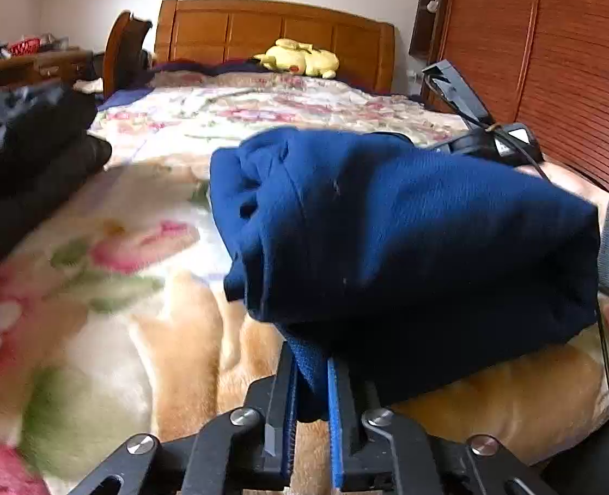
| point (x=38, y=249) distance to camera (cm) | 18 |
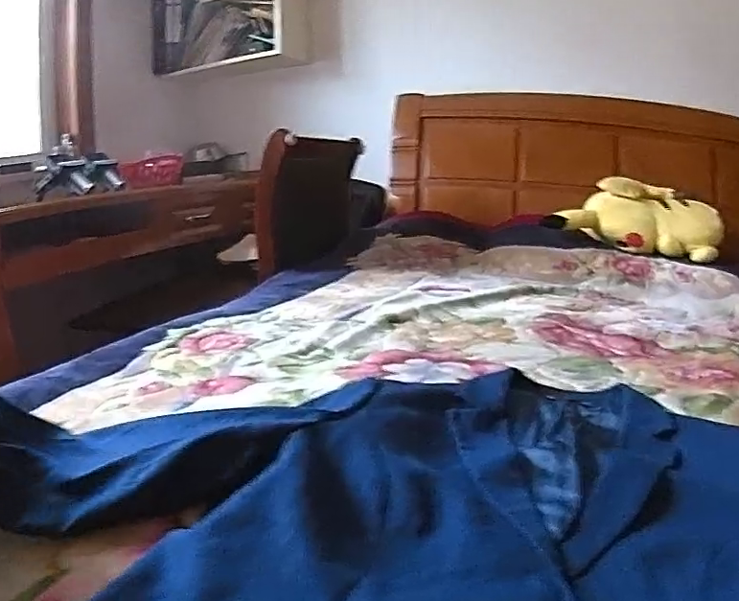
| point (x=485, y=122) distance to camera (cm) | 165 |
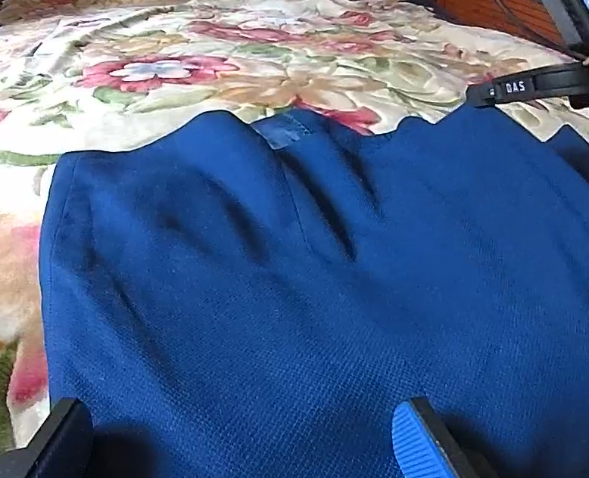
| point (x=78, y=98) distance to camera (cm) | 42 |
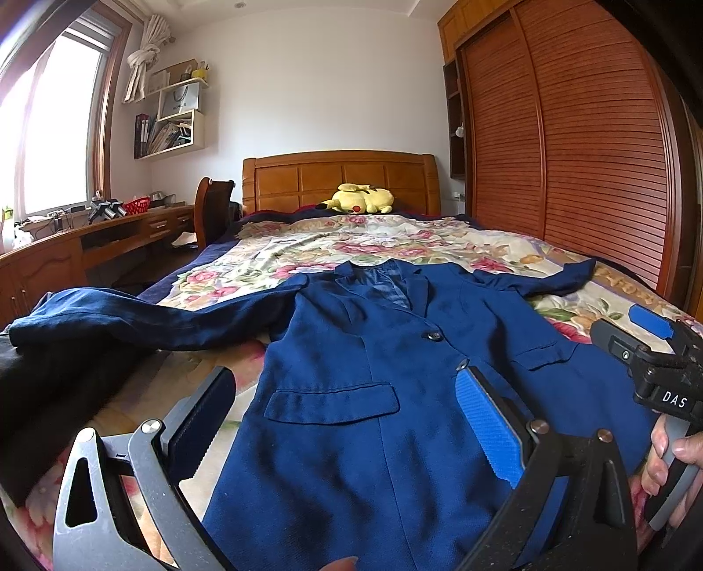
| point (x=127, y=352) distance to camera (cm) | 25 |
